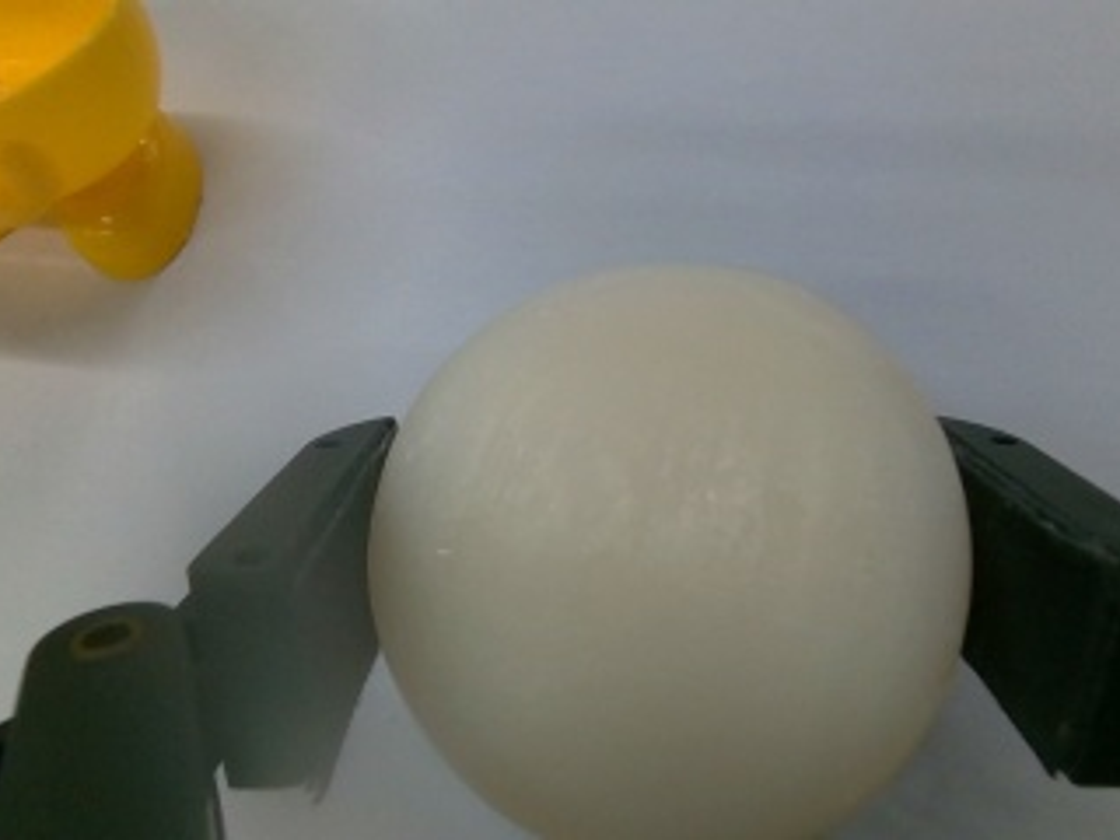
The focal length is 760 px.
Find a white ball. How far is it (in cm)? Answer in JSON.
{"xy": [670, 568], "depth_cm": 7.1}
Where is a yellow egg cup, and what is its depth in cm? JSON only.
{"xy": [12, 131], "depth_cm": 14.0}
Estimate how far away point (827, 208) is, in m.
0.158
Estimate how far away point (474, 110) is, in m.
0.188
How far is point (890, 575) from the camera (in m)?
0.075
